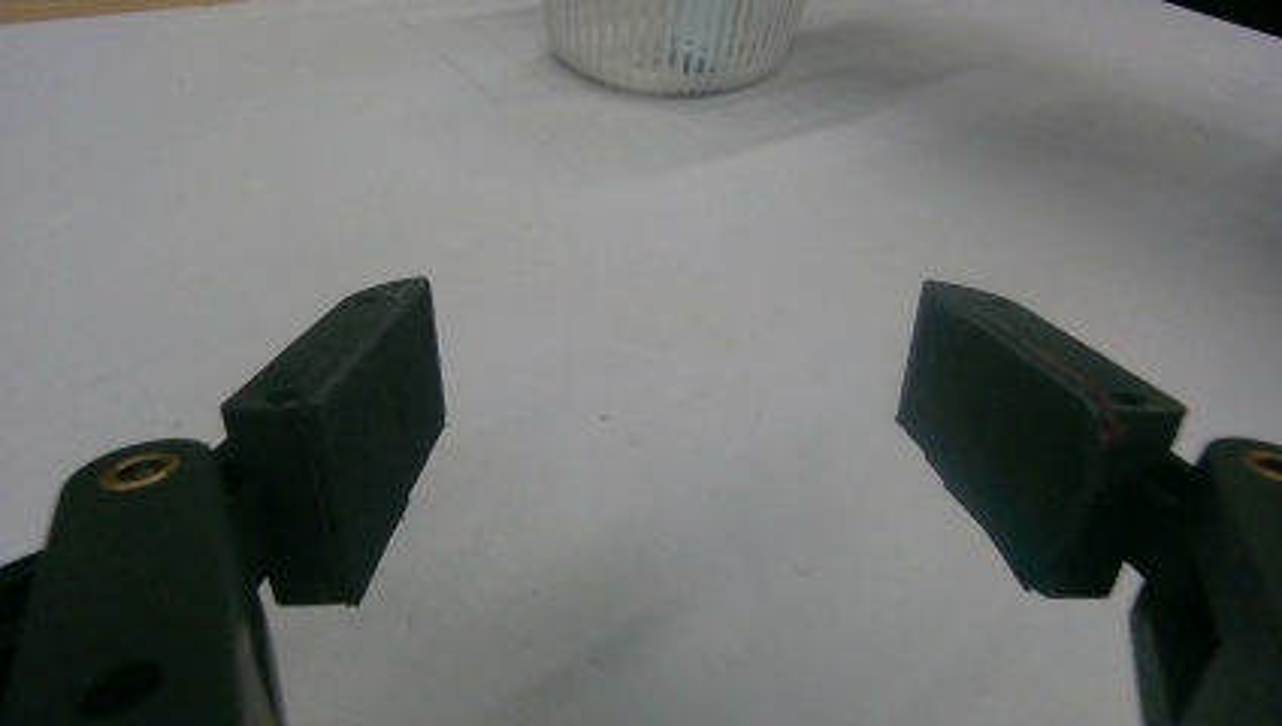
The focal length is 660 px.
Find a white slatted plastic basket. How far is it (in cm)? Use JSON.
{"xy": [657, 46], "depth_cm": 28.4}
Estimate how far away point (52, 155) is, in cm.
22.6
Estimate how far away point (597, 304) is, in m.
0.203
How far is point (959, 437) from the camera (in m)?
0.095
